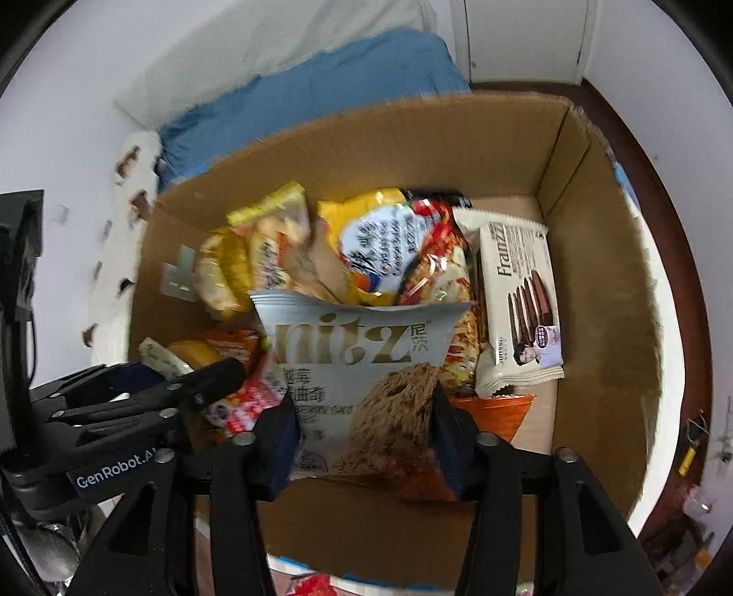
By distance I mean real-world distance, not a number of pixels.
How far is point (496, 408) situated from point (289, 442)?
15.8 centimetres

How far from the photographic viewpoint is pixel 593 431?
138 mm

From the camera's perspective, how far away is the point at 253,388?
247 millimetres

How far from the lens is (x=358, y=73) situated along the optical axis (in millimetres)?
1020

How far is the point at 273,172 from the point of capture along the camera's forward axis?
215 mm

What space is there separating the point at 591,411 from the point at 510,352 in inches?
3.27

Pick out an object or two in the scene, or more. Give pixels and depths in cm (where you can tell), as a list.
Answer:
- cream Franzzi wafer pack [517, 298]: 18.6 cm
- white door [522, 36]
- bun [192, 353]

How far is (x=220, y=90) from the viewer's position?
113.3cm

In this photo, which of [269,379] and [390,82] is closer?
[269,379]

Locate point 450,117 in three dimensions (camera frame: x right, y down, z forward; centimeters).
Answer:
(5.8, -12.9, 15.2)

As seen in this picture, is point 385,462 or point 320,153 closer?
point 385,462

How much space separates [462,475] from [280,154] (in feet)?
0.76

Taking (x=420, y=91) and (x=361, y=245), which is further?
(x=420, y=91)

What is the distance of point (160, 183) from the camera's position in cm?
108.9

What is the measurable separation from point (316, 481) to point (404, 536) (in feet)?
0.39

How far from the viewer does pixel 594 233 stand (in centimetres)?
14.1

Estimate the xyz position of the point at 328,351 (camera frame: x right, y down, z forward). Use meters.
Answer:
(-0.012, 0.014, 0.094)

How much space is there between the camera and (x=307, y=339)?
94 millimetres
